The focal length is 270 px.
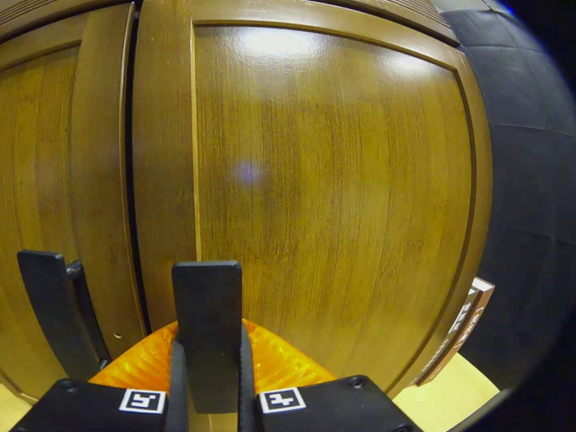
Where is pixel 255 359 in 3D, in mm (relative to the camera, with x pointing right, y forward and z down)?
(-10, 100, 72)

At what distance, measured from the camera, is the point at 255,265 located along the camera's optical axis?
0.489 feet

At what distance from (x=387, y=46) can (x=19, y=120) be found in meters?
0.261

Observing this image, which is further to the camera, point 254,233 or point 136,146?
point 254,233

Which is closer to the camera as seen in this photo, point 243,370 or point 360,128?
point 243,370

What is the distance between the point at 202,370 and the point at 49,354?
0.162 m

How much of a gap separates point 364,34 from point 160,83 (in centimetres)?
14.3

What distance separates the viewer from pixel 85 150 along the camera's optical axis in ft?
0.329

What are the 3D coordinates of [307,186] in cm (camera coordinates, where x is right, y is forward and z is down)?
(1.1, 14.6, -1.9)

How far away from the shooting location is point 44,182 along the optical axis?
0.101m

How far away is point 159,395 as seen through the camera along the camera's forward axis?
5.9cm

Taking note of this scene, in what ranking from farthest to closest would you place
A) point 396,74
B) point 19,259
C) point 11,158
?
point 396,74 → point 11,158 → point 19,259

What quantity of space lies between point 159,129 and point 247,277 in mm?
107

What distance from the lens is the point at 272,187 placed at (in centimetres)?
14.1

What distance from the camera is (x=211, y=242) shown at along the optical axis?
0.140 metres

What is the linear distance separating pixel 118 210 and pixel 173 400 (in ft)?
0.345

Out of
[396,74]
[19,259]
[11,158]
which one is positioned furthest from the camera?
[396,74]

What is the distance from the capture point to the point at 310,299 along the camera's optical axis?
0.164 meters

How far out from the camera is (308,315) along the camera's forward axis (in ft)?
0.550

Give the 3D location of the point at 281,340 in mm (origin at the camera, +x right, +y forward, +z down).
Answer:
(1, 119, 71)

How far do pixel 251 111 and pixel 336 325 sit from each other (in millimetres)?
172

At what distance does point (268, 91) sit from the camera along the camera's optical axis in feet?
0.425

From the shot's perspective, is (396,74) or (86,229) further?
(396,74)
